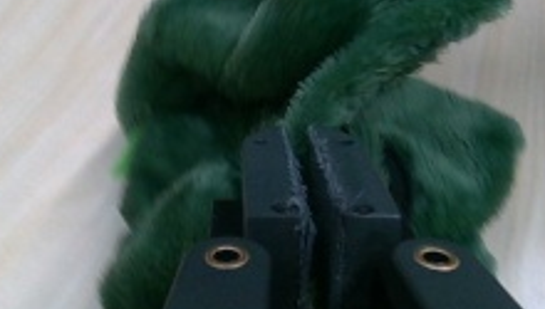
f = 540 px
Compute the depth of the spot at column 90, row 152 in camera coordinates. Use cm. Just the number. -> 22.5
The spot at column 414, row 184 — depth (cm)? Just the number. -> 13.1
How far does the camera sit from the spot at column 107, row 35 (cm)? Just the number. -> 27.3
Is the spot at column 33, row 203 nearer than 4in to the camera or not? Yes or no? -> no
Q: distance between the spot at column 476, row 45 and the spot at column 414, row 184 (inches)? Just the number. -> 7.0
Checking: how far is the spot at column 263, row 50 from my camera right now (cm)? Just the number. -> 13.5
